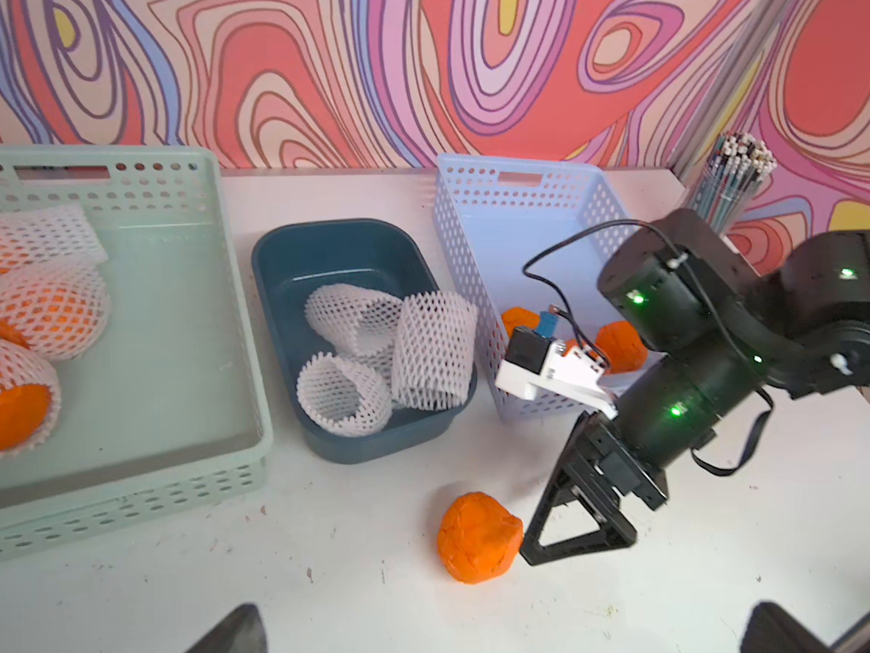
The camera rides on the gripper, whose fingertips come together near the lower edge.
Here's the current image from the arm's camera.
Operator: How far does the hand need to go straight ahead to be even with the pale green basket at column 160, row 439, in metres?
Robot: Approximately 0.272 m.
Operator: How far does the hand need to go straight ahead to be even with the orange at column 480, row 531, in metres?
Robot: Approximately 0.223 m.
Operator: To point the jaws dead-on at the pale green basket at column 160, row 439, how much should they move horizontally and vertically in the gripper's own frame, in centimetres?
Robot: The gripper should go 28.3 cm left and 15.5 cm down.
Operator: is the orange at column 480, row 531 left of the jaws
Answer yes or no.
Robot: yes
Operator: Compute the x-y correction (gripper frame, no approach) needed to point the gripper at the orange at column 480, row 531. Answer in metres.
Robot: The alignment correction needed for the orange at column 480, row 531 in the gripper's frame is 0.018 m left and 0.201 m down.
